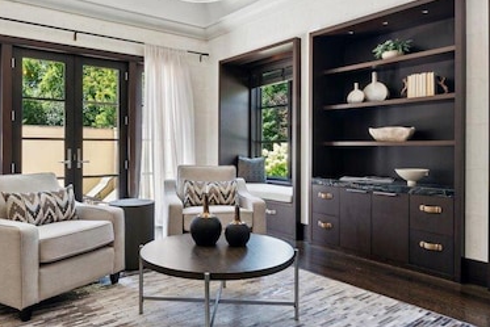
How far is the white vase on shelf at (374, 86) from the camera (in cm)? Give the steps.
Opposite edges: (375, 71), (375, 102)
Physical size ~ 30.7 cm
Size in pixels = 102 - 71 = 31 px
Focal length ~ 410 px
Depth = focal length * physical size / size in pixels = 410 * 30.7 / 31 = 406.0 cm
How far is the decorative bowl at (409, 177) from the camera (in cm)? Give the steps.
Opposite edges: (395, 172), (429, 171)
Physical size ~ 31.0 cm
Size in pixels = sqrt((429 - 395)**2 + (172 - 171)**2) = 34 px
Depth = focal length * physical size / size in pixels = 410 * 31.0 / 34 = 373.8 cm
